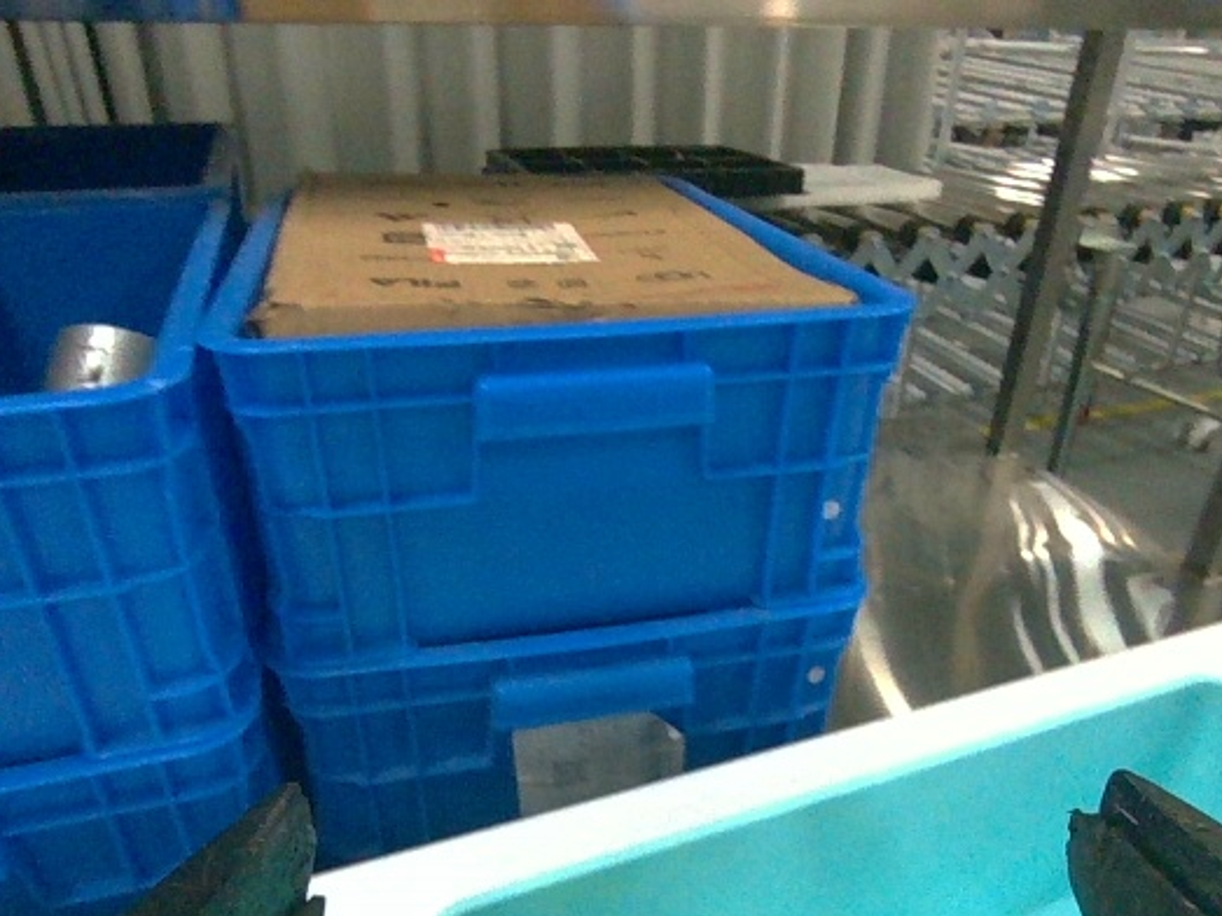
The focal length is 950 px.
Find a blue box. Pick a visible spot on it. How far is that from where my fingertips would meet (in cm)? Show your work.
Where the fingertips would meet: pixel (705, 798), depth ≈ 10.0 cm
Blue box: pixel (475, 484), depth ≈ 42.6 cm
Ahead = object depth - fingertip depth = 42.6 - 10.0 = 32.6 cm
Right of the fingertips ≈ -7.5 cm
Down from the fingertips ≈ -6.8 cm
Straight-line distance = sqrt(ahead^2 + right^2 + down^2) = sqrt(32.6^2 + (-7.5)^2 + (-6.8)^2) = 34.1 cm
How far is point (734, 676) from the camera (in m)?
0.523
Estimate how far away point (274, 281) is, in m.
0.446
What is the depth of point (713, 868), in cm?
30.3
